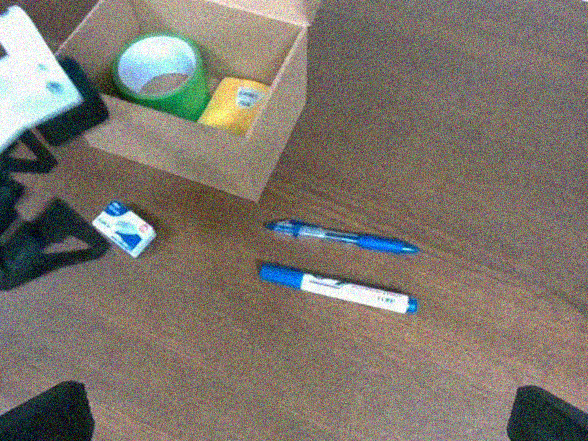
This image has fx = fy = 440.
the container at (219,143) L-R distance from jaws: Left: 70 millimeters
